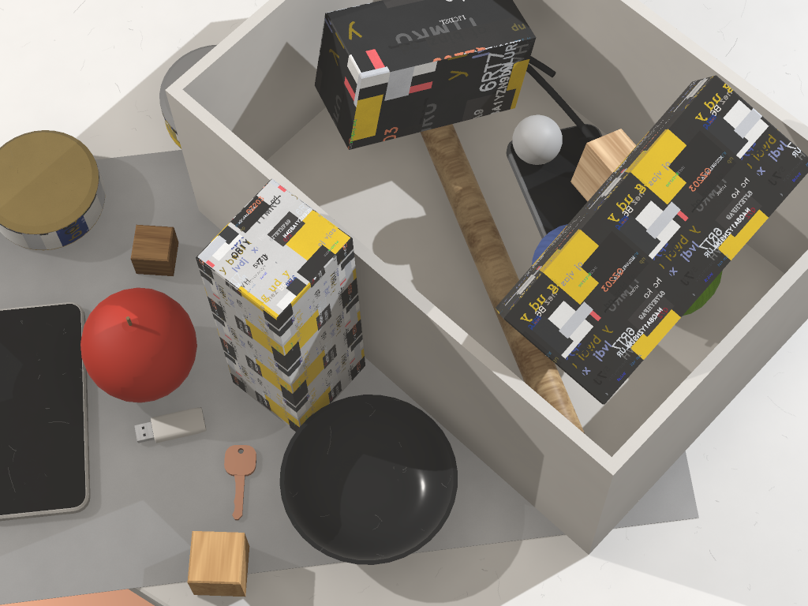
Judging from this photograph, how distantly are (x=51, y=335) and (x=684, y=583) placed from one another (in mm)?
472

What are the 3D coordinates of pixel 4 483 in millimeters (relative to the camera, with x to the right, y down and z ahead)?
(-273, 123, 1148)

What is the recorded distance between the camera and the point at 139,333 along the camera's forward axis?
112.2cm

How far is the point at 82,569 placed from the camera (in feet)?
3.711

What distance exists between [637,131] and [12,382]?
481 mm

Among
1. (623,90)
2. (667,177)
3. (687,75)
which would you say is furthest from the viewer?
(623,90)

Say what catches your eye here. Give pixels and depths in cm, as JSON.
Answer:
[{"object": "box", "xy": [420, 65], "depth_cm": 111.6}]

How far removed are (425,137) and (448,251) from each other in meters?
0.088

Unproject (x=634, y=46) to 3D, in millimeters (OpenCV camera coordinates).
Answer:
(156, -173, 1137)

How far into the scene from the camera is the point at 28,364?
1183 mm

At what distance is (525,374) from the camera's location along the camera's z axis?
1159 millimetres

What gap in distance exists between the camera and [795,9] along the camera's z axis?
1304 mm

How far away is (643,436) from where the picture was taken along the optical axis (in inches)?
38.71

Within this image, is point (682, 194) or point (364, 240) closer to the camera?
point (682, 194)

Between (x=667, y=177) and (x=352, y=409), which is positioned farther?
(x=352, y=409)

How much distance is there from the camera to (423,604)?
1.118 metres

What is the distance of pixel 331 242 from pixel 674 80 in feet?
0.930

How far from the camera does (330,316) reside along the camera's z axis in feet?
3.464
